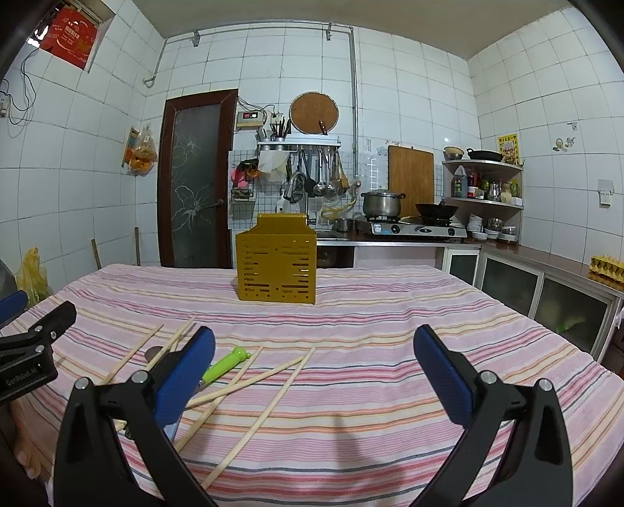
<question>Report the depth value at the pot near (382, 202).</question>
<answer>That's 138.8 cm.</answer>
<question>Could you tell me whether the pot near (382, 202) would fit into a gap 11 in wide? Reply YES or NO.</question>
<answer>YES</answer>
